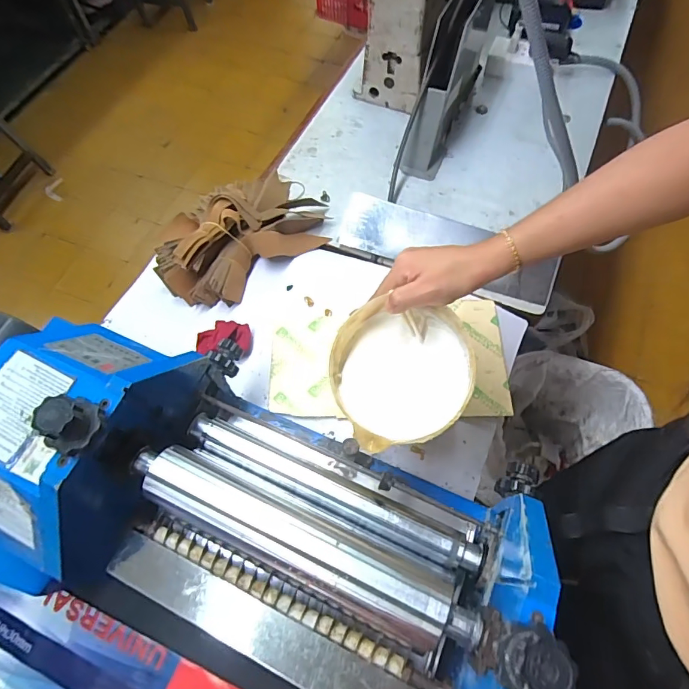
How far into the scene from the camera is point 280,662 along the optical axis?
0.385 meters

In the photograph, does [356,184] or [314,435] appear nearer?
[314,435]

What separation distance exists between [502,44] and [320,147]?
424 millimetres

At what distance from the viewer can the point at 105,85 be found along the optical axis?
1.922 meters

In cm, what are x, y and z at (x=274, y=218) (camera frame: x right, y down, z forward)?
(-10.7, -19.2, 67.5)

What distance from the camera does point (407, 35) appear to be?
734 millimetres

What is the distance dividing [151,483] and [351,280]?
1.370 feet

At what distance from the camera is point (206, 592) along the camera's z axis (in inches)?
15.96

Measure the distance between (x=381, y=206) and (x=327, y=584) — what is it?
0.540 meters

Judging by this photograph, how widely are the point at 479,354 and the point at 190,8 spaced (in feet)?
8.334

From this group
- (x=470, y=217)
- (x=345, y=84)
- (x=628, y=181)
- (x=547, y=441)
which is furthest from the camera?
(x=547, y=441)

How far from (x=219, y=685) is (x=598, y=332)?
57.98 inches

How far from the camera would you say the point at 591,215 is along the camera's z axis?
1.247ft

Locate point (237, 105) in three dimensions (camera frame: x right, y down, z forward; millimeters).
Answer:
(-485, -1082, 2008)

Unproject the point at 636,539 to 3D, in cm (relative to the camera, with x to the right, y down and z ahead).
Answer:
(24.5, 16.3, 37.1)

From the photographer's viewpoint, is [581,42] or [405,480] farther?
[581,42]

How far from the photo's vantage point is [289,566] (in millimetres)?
348

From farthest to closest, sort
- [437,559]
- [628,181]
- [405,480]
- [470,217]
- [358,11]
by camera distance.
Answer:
[358,11] → [470,217] → [405,480] → [437,559] → [628,181]

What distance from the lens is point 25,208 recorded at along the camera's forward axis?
1.739 m

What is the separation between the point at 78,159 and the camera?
5.970 feet

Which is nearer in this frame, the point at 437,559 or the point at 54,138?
the point at 437,559

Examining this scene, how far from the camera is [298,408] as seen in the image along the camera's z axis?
1.902 ft

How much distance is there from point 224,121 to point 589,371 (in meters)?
1.775
